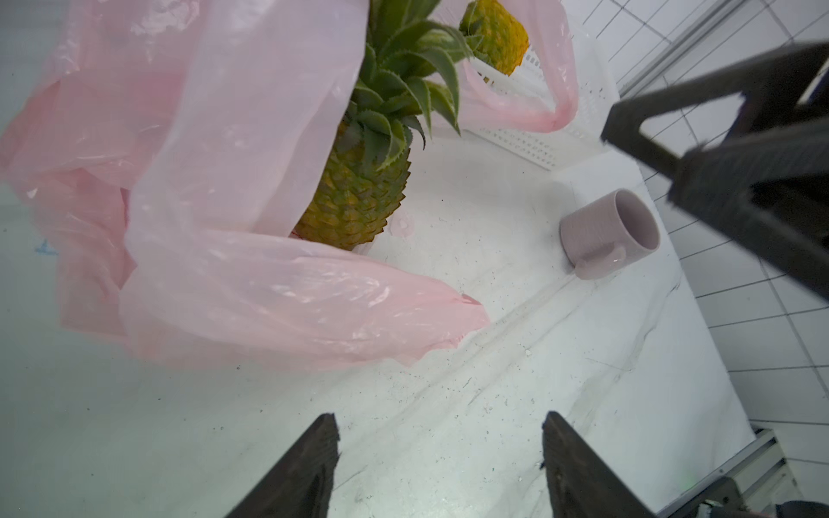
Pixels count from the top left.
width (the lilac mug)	90 mm
